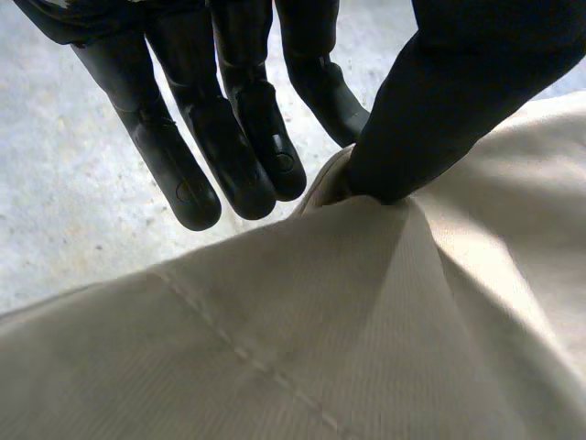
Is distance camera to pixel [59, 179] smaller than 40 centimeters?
No
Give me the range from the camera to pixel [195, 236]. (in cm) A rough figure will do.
72 centimeters
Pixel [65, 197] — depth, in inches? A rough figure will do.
27 inches
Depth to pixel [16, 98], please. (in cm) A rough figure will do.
75 centimeters
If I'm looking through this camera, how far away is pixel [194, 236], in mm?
717 millimeters
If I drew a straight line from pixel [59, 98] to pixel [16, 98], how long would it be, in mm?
81 millimeters
